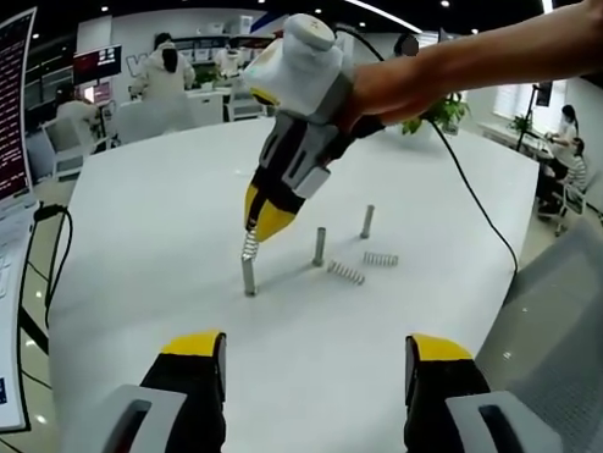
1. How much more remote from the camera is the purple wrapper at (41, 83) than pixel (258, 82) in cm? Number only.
Purple wrapper not visible
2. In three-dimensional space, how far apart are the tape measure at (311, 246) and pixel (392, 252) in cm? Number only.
Not visible
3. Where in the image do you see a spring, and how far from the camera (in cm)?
(250, 242), 26.7 centimetres
